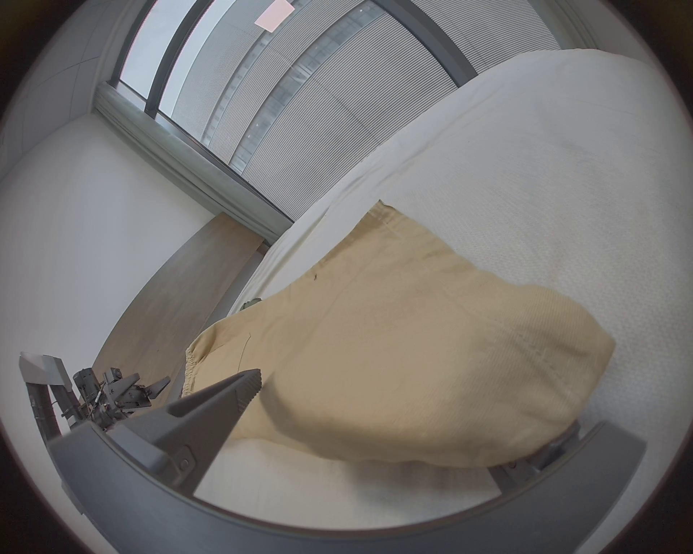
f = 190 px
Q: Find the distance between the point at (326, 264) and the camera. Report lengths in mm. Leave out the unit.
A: 248
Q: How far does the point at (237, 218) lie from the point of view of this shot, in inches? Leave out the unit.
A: 46.3
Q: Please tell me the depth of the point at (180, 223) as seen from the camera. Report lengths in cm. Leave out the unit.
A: 96.8
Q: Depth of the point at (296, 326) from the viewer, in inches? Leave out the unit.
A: 6.8
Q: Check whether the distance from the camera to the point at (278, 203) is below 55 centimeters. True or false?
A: false
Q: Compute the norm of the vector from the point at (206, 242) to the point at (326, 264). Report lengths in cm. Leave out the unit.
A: 115.9
